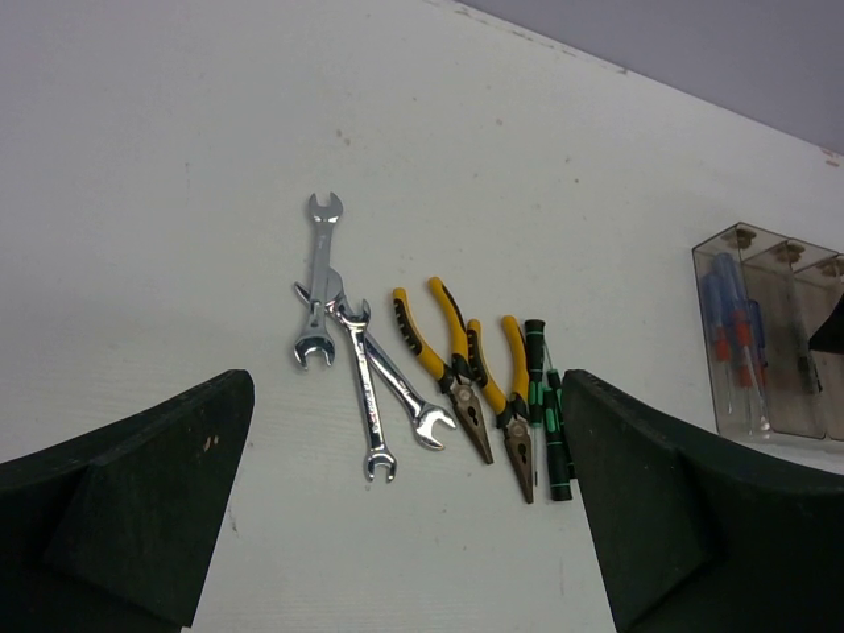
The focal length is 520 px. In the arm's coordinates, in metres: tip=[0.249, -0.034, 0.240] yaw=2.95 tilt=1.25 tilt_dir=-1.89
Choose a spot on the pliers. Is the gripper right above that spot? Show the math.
Pliers: pixel (452, 376)
Spot straight below the gripper: (296, 456)
Gap right in the picture ≈ 0.120 m
Gap up in the picture ≈ 0.067 m
Picture right, in the arm's axes = (cos(yaw), sin(yaw)) = (cos(2.95), sin(2.95)) = (-0.982, 0.190)
Picture up, in the arm's axes = (-sin(yaw), cos(yaw)) = (-0.190, -0.982)
Move = gap right · picture right + gap up · picture up = 0.120 · (-0.982, 0.190) + 0.067 · (-0.190, -0.982) = (-0.131, -0.043) m
Target = tip + move = (0.249, -0.034) + (-0.131, -0.043) = (0.118, -0.077) m
Distance to move = √((-0.131)² + (-0.043)²) = 0.138 m
Lined up (within 0.02 m)? 0.138 ≥ 0.02, so no
